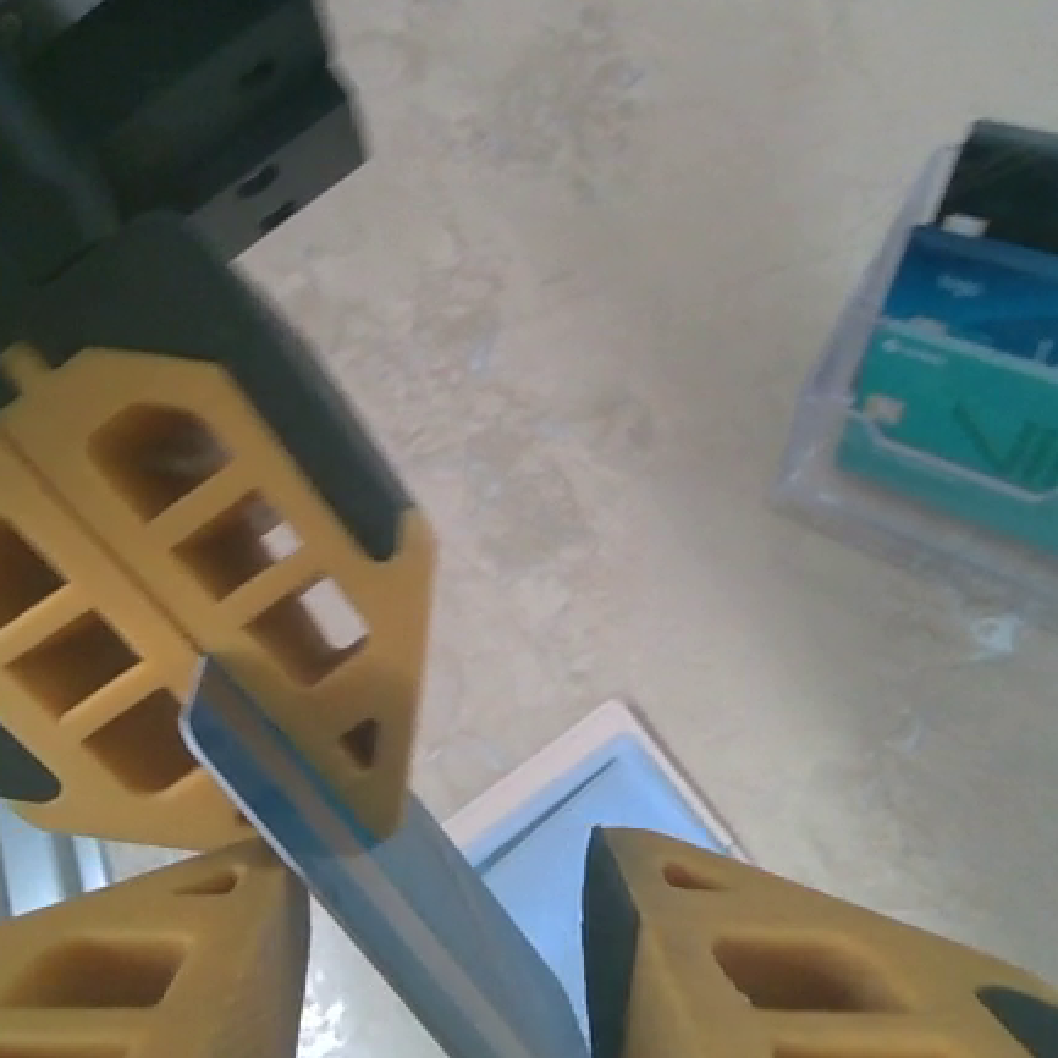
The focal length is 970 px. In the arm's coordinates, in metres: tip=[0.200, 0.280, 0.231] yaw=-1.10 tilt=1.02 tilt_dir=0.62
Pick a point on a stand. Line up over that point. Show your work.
Stand: at (1003, 436)
Spot straight below the gripper: (506, 918)
Gap right in the picture ≈ 0.128 m
Gap up in the picture ≈ 0.158 m
Picture right, in the arm's axes = (cos(yaw), sin(yaw)) = (cos(-1.10), sin(-1.10)) = (0.454, -0.891)
Picture up, in the arm's axes = (-sin(yaw), cos(yaw)) = (0.891, 0.454)
Move = gap right * picture right + gap up * picture up = 0.128 * (0.454, -0.891) + 0.158 * (0.891, 0.454) = (0.199, -0.042) m
Target = tip + move = (0.200, 0.280) + (0.199, -0.042) = (0.399, 0.238) m
Distance to move = sqrt(0.199^2 + (-0.042)^2) = 0.203 m
Already lined up (within 0.02 m)? 0.203 >= 0.02, so no
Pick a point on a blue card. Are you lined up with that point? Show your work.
Blue card: at (404, 915)
Spot straight below the gripper: (506, 918)
Gap right in the picture ≈ -0.007 m
Gap up in the picture ≈ -0.002 m
Picture right, in the arm's axes = (cos(yaw), sin(yaw)) = (cos(-1.10), sin(-1.10)) = (0.454, -0.891)
Picture up, in the arm's axes = (-sin(yaw), cos(yaw)) = (0.891, 0.454)
Move = gap right * picture right + gap up * picture up = -0.007 * (0.454, -0.891) + (-0.002) * (0.891, 0.454) = (-0.005, 0.005) m
Target = tip + move = (0.200, 0.280) + (-0.005, 0.005) = (0.195, 0.285) m
Distance to move = sqrt((-0.005)^2 + 0.005^2) = 0.007 m
Lined up (within 0.02 m)? 0.007 < 0.02, so yes
